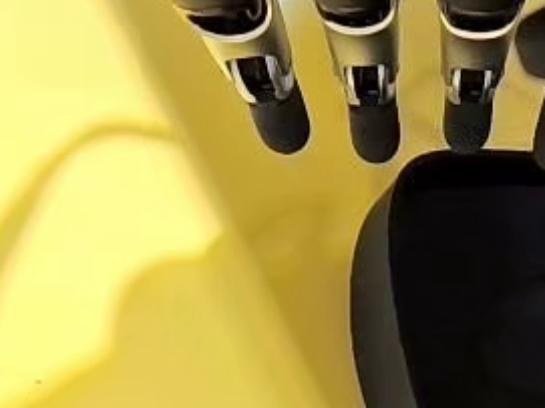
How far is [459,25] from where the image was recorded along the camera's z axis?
0.144 meters

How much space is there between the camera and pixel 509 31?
144mm

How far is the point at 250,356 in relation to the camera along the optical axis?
218 mm

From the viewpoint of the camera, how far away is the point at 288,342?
223mm

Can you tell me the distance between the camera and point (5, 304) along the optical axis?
8.40 inches

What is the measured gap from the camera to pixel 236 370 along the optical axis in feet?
0.704
